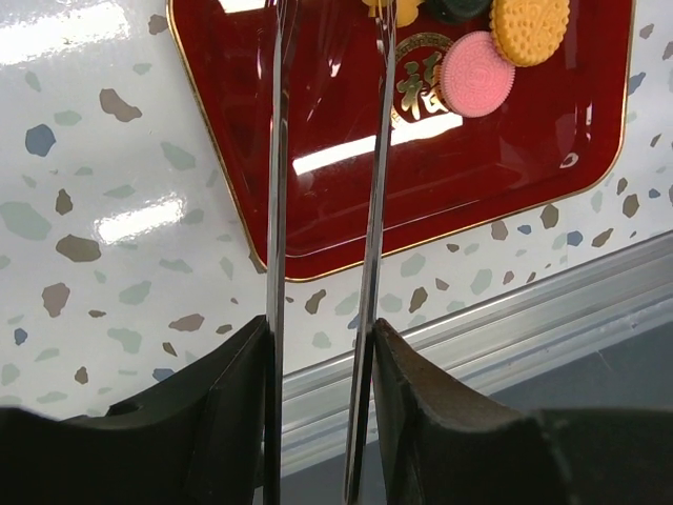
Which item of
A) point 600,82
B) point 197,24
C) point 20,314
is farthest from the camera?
point 600,82

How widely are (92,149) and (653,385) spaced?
0.497 meters

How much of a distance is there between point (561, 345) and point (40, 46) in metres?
0.394

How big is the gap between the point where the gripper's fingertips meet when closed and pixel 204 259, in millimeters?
120

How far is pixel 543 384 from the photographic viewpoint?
352mm

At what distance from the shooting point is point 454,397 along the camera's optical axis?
0.254 ft

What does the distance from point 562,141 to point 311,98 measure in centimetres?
16.7

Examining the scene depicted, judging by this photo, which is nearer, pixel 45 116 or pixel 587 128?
pixel 45 116

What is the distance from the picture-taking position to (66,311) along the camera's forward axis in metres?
0.232

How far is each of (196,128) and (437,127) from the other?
0.446ft

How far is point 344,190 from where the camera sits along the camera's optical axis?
24.3 cm

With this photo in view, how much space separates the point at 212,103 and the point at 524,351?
293 millimetres

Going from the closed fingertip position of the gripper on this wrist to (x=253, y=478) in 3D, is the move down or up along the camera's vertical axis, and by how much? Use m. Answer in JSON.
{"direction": "down", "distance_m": 0.035}

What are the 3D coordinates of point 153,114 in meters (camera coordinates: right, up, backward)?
(-0.096, 0.071, -0.204)

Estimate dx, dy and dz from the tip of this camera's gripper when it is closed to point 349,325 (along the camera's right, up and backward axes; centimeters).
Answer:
(1.3, -2.4, -13.6)

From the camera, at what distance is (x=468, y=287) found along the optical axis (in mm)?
296

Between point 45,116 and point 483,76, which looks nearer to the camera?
point 45,116

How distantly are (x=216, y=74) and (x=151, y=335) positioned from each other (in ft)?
0.515

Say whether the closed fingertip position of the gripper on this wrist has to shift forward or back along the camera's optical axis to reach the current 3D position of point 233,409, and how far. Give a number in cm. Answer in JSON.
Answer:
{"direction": "back", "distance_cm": 6.1}

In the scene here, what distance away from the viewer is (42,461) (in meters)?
0.036

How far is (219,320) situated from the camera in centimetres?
25.8

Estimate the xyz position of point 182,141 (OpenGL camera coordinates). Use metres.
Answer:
(-0.084, 0.060, -0.213)

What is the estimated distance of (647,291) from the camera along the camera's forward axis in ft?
1.124

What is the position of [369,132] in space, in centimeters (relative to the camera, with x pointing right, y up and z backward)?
(1.5, 7.0, -23.3)

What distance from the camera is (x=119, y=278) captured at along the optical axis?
0.232 m

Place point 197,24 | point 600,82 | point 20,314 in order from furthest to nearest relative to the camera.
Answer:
1. point 600,82
2. point 20,314
3. point 197,24

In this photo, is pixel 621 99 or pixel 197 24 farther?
pixel 621 99
